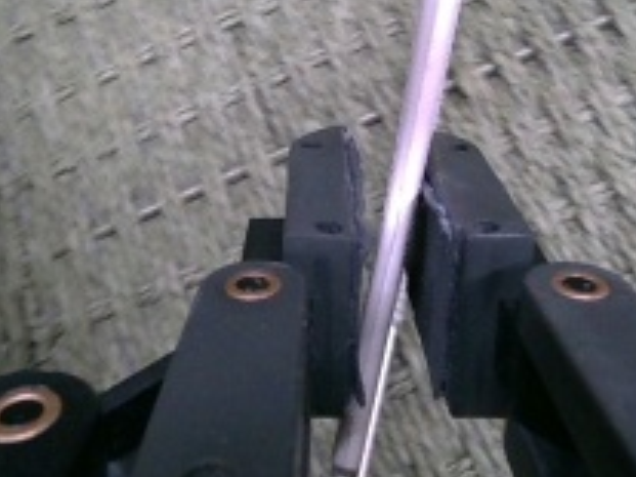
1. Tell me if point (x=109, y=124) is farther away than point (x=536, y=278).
Yes.
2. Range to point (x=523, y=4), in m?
Approx. 0.193 metres.
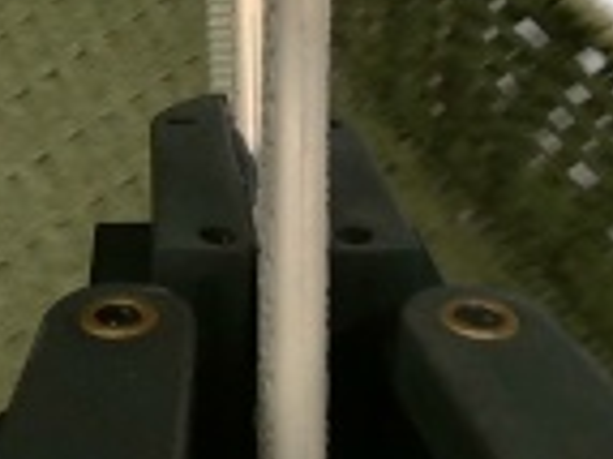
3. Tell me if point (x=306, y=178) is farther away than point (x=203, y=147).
No.
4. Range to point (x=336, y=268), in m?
Approx. 0.088 metres.
